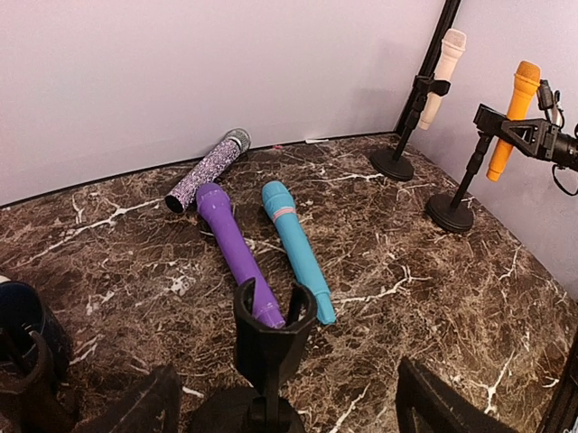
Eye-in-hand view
Relative to my fingers, the purple microphone at 213,202 is on my left.
The distance from the camera to the purple microphone at 213,202 is 41.9 centimetres.
